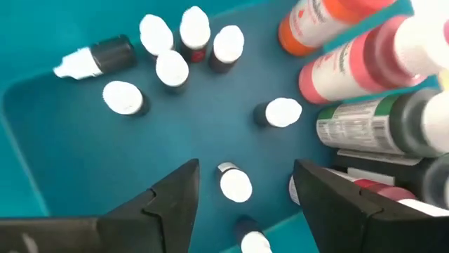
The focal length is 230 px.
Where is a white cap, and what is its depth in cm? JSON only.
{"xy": [122, 95], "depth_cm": 12.0}
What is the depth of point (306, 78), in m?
0.169
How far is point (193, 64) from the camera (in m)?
0.169
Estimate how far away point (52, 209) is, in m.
0.153
